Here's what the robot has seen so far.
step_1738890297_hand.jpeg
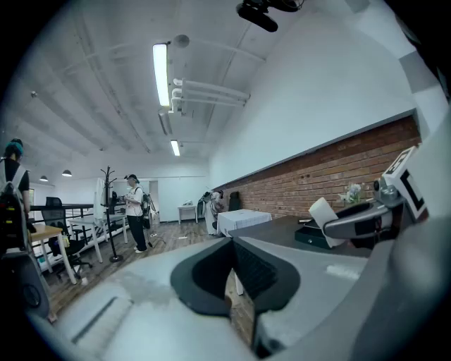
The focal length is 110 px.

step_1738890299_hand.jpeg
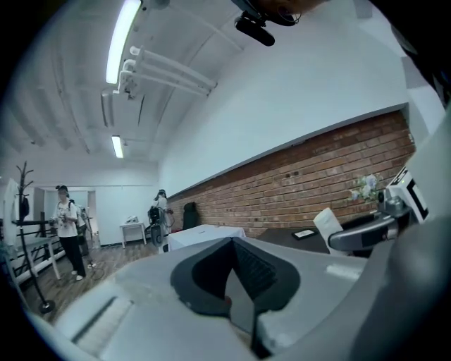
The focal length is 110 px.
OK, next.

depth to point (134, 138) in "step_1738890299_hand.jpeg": 2.23 m
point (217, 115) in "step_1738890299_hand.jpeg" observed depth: 1.22 m
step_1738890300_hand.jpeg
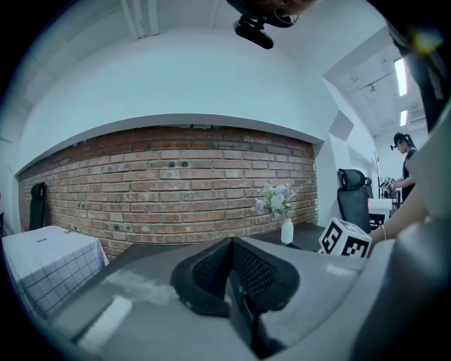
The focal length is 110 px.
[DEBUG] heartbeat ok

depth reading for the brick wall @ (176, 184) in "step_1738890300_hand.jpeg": 0.53 m
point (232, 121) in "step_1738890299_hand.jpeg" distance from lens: 1.05 m
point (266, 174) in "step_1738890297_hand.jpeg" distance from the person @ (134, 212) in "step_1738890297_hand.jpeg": 2.57 m
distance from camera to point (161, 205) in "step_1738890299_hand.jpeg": 1.90 m
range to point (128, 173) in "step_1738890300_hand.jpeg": 0.47 m
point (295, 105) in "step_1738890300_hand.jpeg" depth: 0.60 m
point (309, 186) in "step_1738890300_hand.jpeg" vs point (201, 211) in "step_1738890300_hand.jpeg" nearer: point (201, 211) in "step_1738890300_hand.jpeg"
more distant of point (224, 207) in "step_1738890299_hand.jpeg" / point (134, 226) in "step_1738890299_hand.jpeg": point (134, 226) in "step_1738890299_hand.jpeg"
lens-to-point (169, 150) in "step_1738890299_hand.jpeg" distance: 2.60 m
